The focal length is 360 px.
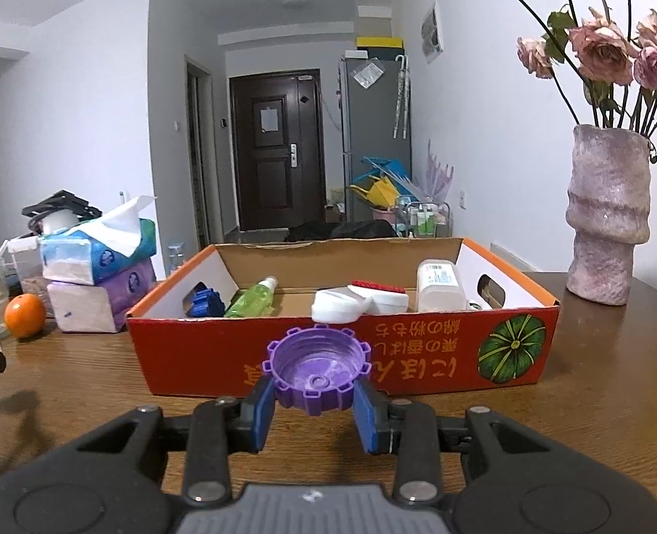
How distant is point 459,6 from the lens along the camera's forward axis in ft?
4.476

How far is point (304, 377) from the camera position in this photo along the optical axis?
15.0 centimetres

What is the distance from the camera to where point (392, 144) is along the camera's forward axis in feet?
9.349

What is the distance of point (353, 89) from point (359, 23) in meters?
1.210

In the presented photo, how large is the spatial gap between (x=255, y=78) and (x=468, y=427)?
16.221ft

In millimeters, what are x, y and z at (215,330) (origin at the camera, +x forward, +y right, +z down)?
(237, -77, 43)

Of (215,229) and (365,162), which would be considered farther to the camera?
(215,229)

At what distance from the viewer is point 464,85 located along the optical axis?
154.8 centimetres

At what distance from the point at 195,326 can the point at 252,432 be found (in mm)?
162

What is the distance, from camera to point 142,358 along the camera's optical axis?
24.7 centimetres

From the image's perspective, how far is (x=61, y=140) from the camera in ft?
7.444

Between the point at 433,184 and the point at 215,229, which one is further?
the point at 215,229

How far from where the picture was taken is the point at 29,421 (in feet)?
0.675

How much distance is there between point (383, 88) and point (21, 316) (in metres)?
2.944

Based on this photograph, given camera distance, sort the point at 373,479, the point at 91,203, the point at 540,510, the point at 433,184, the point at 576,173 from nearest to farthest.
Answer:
the point at 540,510
the point at 373,479
the point at 576,173
the point at 433,184
the point at 91,203

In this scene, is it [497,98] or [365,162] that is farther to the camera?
[365,162]

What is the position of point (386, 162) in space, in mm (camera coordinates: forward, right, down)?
(2559, 430, -771)

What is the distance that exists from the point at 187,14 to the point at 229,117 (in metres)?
1.673

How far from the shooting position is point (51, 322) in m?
0.400

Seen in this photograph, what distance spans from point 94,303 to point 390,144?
9.250ft

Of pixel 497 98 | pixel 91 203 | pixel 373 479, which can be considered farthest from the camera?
pixel 91 203

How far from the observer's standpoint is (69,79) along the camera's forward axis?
2.126 m

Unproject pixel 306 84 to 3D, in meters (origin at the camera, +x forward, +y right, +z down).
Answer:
(4.263, -0.257, -2.382)
